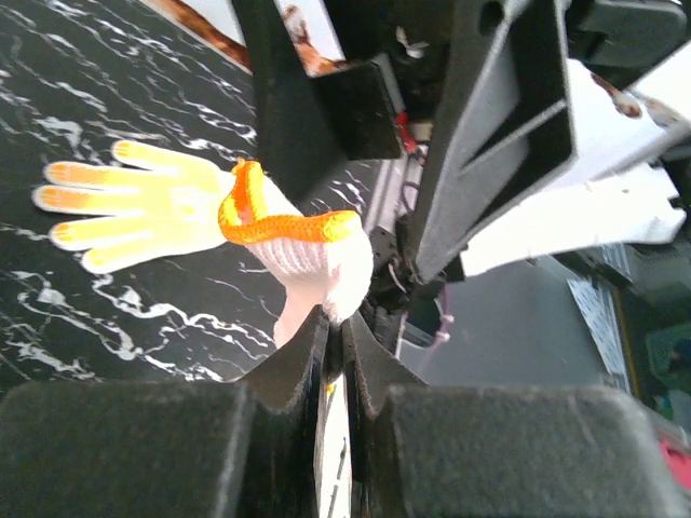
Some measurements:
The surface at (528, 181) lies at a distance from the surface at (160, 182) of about 15.8 inches.
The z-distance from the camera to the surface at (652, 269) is 113.6 inches.
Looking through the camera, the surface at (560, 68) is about 5.5 inches away.
